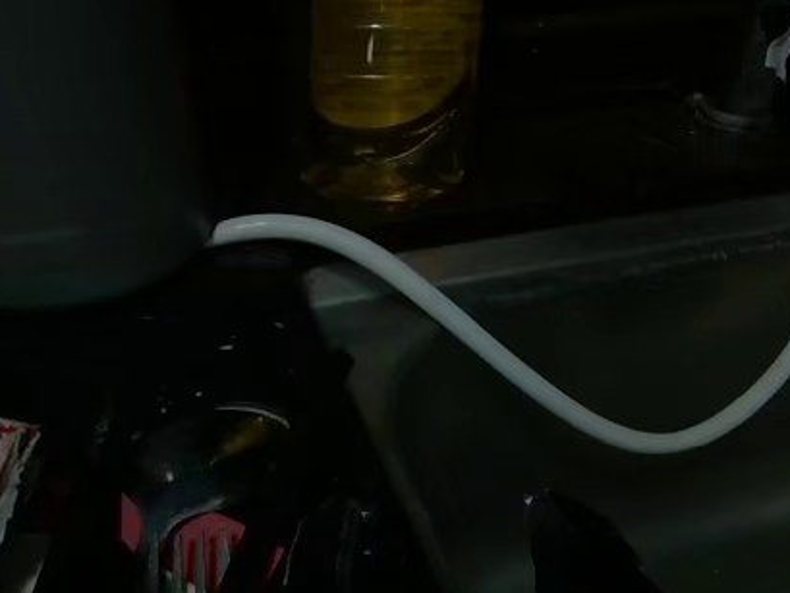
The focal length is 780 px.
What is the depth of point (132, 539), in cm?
17.7
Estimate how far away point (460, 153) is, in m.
0.364
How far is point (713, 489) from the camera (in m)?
0.466
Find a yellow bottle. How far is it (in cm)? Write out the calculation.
Position in the image: (396, 14)
Edge pixels: (311, 72), (474, 78)
Size in the image = sqrt((474 - 311)**2 + (78 - 72)**2) = 163 px
Real size ~ 7.2 cm
Depth = focal length * real size / size in the image = 780 * 7.2 / 163 = 34.5 cm
